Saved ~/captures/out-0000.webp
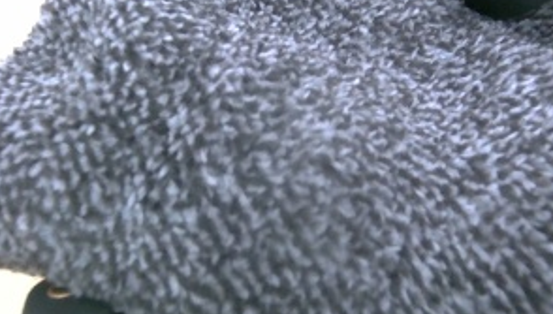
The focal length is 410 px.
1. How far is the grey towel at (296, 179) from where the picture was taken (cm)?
6.0 cm
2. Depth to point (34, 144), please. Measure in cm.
6.7 cm
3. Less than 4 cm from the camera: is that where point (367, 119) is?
No
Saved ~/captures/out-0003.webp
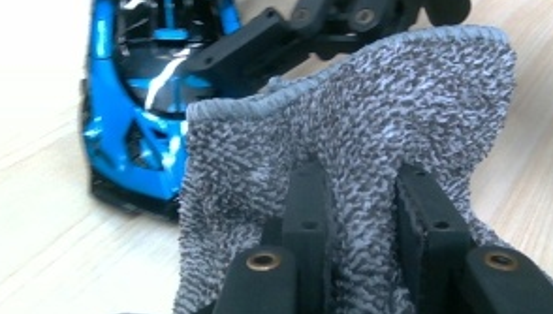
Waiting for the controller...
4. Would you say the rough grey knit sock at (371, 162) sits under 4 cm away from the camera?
No
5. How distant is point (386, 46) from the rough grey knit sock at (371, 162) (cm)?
2.8 cm
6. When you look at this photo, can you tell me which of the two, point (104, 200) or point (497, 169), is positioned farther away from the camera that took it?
Point (497, 169)
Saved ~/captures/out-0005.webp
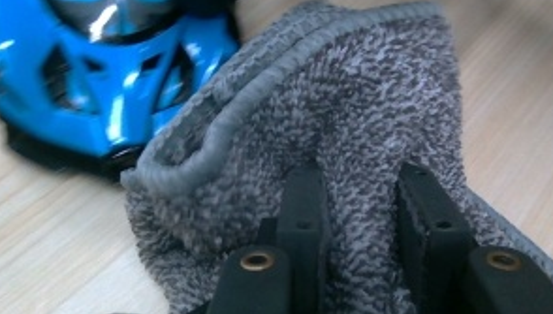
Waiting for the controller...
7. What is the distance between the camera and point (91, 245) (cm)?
11.5 cm
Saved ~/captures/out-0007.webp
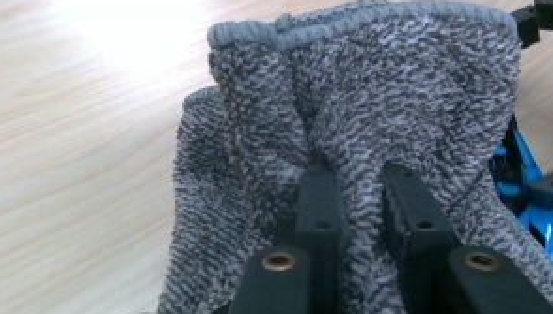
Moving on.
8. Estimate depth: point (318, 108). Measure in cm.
9.3 cm
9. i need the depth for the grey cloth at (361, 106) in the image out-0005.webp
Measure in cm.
9.0 cm
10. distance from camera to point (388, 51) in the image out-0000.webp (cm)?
7.7 cm
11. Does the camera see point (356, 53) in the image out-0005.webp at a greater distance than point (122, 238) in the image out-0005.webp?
No
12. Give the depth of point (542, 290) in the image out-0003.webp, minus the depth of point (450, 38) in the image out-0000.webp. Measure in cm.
-2.0 cm
